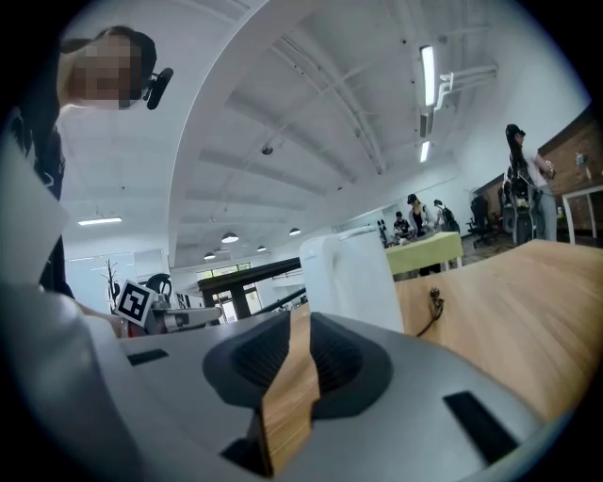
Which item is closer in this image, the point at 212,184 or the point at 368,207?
the point at 212,184

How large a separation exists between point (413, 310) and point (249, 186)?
5054 millimetres

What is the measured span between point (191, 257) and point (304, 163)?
6887 mm

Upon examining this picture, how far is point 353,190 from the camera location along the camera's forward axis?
6.070m

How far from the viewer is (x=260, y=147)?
298.8 cm

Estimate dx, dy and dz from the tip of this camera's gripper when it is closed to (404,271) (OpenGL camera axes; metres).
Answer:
(1.403, -0.370, -1.589)

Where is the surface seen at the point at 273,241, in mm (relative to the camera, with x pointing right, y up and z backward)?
(-1534, -20, -7130)

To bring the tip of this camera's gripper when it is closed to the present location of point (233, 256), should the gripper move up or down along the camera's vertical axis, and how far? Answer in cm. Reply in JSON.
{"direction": "down", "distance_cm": 74.7}

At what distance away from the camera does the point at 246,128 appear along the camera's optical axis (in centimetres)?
235.2

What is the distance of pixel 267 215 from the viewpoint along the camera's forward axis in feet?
22.029

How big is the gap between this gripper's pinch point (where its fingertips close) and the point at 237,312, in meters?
0.671

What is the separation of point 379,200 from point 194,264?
30.349 feet

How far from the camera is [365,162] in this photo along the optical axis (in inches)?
183.32

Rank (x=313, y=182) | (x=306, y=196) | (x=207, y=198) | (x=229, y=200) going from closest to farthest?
(x=207, y=198) < (x=229, y=200) < (x=313, y=182) < (x=306, y=196)

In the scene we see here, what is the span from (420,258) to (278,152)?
383.0cm

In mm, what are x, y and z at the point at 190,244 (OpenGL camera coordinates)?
(-5738, -162, -6082)

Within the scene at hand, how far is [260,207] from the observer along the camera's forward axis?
5797 mm

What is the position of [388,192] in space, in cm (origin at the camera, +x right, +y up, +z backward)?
(354.4, 203.3, -522.4)

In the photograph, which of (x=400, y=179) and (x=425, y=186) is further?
(x=400, y=179)

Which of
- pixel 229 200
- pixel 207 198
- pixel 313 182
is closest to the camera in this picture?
pixel 207 198

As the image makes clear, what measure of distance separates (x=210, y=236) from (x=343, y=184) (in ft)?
22.493

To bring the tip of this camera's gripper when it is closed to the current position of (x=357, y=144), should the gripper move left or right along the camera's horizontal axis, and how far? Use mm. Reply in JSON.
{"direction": "right", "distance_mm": 1615}

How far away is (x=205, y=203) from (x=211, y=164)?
175.7cm

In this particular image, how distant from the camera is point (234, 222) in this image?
5.780 metres

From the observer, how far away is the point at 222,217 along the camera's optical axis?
546.3 cm

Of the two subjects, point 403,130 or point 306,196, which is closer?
point 403,130

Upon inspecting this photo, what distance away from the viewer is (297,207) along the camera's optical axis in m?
6.886
